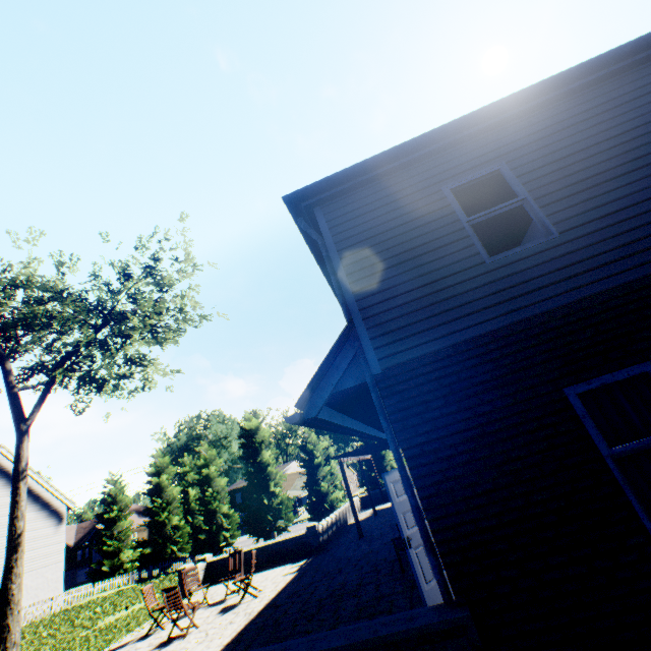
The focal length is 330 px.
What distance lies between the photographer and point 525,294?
4.45m

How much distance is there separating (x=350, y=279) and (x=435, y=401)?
2248 millimetres

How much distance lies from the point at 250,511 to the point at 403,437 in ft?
98.2

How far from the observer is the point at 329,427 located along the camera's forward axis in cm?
627

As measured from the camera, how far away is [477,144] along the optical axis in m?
5.49

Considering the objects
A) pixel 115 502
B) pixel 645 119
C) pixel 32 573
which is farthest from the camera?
pixel 115 502

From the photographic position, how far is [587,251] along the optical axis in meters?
4.43

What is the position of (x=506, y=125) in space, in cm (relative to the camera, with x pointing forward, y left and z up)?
(548, -304, 336)

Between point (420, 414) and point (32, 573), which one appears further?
point (32, 573)

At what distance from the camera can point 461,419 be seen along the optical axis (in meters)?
4.12

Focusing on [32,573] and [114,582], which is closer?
[32,573]

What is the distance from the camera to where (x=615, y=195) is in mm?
4590

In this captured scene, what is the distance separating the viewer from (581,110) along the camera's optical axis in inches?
205

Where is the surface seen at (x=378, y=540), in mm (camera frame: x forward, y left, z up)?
(11547, -1894, -7632)

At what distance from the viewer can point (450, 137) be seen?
539cm

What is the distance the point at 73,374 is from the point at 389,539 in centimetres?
1662

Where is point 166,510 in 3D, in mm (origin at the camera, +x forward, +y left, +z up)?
(31266, 15291, -17733)

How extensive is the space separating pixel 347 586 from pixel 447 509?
19.4ft

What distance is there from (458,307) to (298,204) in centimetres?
323

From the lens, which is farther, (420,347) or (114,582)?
(114,582)

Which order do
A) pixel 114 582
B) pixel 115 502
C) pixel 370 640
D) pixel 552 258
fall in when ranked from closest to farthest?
pixel 370 640, pixel 552 258, pixel 114 582, pixel 115 502

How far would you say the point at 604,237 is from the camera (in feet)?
14.5

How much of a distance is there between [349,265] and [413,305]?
1249mm
